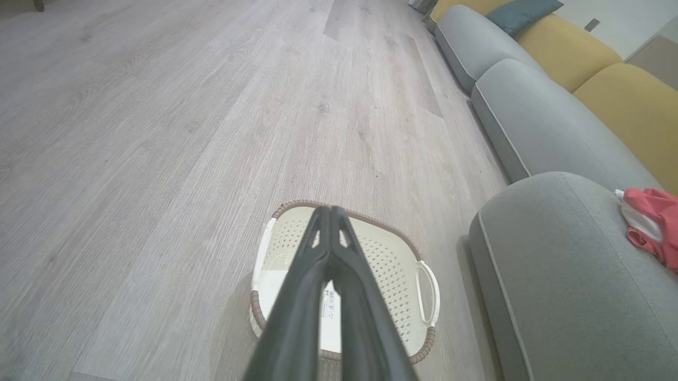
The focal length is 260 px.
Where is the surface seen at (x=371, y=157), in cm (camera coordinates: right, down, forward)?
(12.0, -8.6, 89.5)

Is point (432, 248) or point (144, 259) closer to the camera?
point (144, 259)

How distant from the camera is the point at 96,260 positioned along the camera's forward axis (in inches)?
16.34

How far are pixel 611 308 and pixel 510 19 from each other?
105.31 inches

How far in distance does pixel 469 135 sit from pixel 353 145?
2.773 feet

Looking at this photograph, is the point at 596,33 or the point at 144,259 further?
the point at 596,33

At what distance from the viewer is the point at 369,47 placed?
1.60 meters

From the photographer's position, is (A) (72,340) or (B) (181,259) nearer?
(A) (72,340)

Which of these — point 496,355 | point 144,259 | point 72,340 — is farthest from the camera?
point 496,355

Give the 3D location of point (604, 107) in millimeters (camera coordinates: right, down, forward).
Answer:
(1573, -436, 1427)

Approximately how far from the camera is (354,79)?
123.1cm

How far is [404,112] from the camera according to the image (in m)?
1.23

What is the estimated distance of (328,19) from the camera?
1.62 metres

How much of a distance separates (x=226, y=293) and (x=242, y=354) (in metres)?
0.10

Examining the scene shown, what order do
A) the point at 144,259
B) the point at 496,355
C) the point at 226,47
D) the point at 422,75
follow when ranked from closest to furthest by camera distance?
the point at 144,259, the point at 496,355, the point at 226,47, the point at 422,75

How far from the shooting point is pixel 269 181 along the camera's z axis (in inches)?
25.87

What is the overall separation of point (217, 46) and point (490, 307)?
1179 millimetres

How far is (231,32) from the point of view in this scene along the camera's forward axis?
3.374ft

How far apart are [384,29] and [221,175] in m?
1.96

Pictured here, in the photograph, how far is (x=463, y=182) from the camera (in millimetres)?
1048

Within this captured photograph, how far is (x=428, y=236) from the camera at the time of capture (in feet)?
2.51

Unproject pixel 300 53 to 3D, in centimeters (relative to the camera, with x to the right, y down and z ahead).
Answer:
(-16.1, -58.1, 116.0)

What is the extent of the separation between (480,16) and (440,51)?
15.53 inches
